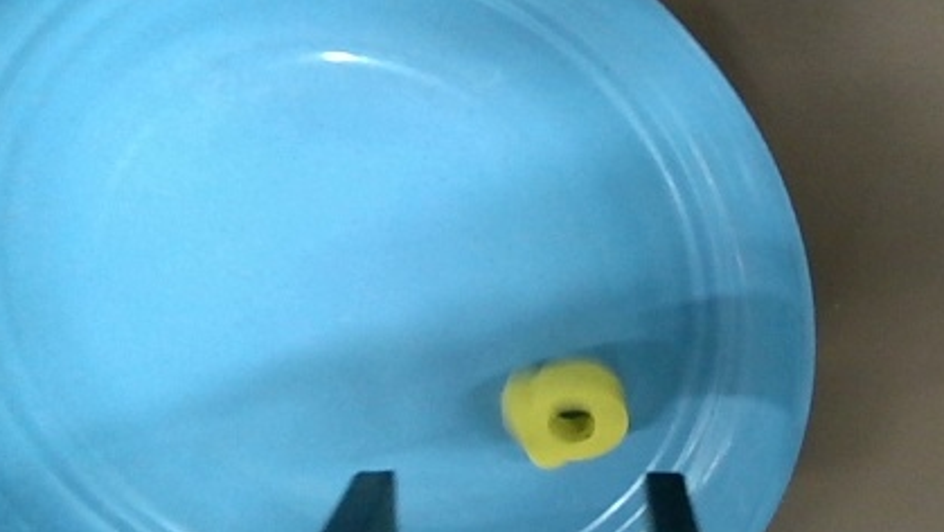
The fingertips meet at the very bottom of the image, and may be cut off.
In the pointing direction, the distance still to close between the jaws and the blue plate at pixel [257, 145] is 2.2 cm.
To face the blue plate head-on, the hand should translate 5.5 cm to the left and 6.9 cm up.
